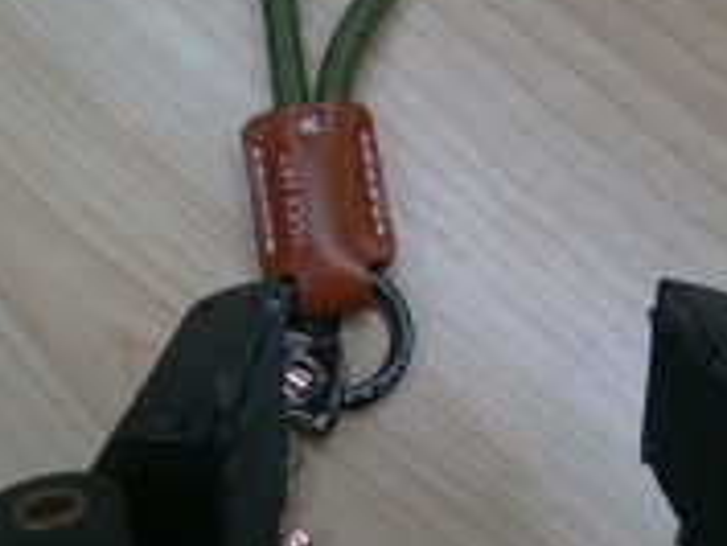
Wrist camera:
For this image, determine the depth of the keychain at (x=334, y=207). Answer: 16.5 cm, roughly.
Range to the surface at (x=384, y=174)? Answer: About 17.9 cm.
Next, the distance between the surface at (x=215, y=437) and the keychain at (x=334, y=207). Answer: My estimate is 9.7 cm.
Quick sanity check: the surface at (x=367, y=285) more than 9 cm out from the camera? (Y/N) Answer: Y
